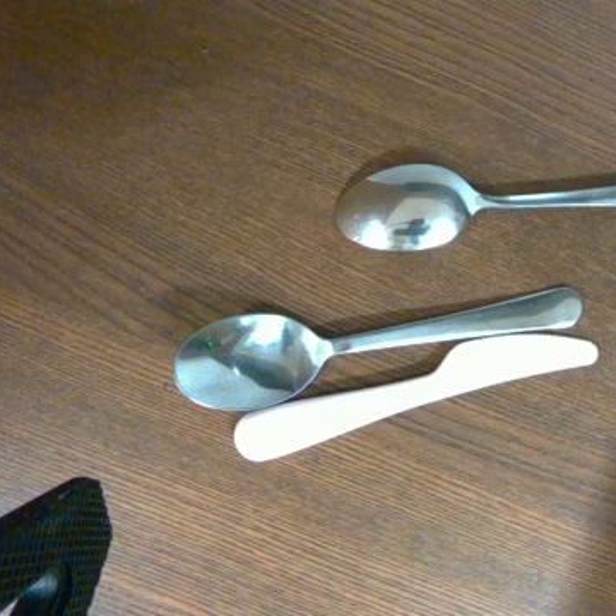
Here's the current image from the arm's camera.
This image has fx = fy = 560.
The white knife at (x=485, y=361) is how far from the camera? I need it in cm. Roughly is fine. 26 centimetres
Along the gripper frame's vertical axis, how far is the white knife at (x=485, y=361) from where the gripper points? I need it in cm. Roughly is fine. 7 centimetres down
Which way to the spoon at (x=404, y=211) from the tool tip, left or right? right
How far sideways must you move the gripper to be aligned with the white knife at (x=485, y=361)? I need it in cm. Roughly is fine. 5 centimetres to the right
